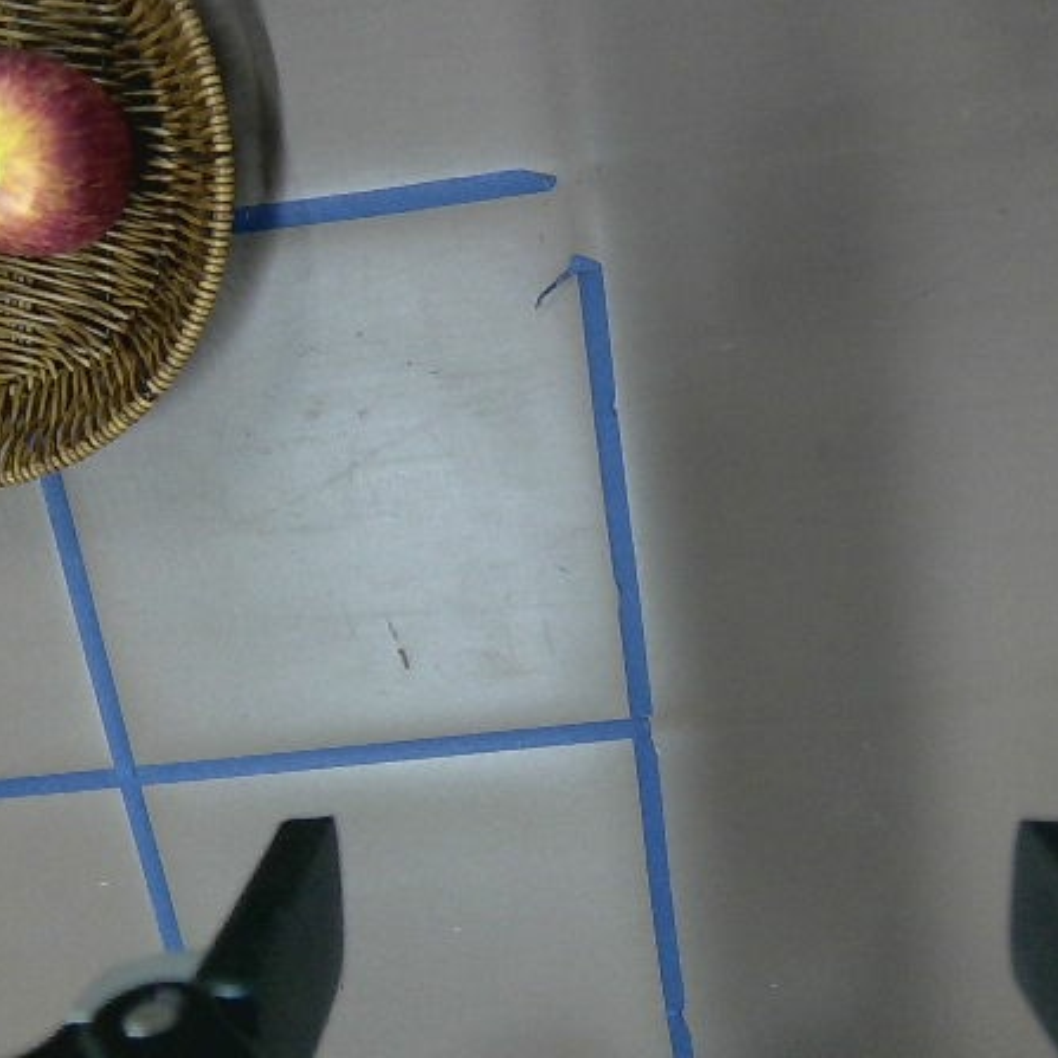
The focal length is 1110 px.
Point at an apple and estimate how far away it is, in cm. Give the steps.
Pixel: (22, 140)
Edges: (22, 50), (22, 254)
Size in the image = 254 - 50 = 204 px
True size ≈ 6.8 cm
Distance = focal length × true size / size in the image = 1110 × 6.8 / 204 = 37.0 cm
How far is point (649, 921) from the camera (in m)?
0.523
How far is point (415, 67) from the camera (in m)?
0.413
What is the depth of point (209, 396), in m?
0.454
